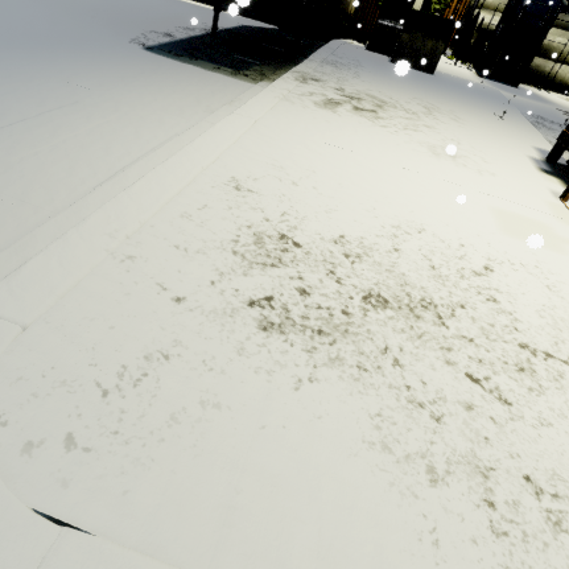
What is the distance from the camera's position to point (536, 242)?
4216 mm

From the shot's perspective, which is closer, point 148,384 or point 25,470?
point 25,470

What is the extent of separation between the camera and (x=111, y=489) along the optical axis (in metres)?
1.59

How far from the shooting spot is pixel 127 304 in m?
2.38

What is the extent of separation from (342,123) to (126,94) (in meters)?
3.19

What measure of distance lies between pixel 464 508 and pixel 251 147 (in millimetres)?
3997

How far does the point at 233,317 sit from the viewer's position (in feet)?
8.26

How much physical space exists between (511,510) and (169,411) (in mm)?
1640

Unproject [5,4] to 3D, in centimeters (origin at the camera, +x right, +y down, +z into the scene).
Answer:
(-584, -585, 851)

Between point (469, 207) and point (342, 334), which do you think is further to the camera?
point (469, 207)

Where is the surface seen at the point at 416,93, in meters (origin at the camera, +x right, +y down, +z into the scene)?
(2.95, -4.32, 9.81)

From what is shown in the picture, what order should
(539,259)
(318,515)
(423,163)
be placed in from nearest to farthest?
(318,515)
(539,259)
(423,163)

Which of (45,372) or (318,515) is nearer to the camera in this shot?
(318,515)

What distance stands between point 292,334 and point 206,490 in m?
1.06

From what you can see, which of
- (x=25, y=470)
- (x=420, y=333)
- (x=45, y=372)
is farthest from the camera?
(x=420, y=333)

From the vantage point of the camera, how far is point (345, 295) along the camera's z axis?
9.82 ft

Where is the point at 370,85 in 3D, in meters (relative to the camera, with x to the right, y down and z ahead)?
(1.82, -4.29, 9.29)

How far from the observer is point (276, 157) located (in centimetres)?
469

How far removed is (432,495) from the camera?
1955 millimetres

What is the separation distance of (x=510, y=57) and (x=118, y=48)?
46.3 feet

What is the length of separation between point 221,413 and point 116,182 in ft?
8.73

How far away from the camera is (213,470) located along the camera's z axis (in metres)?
1.77

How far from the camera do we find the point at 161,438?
182 centimetres
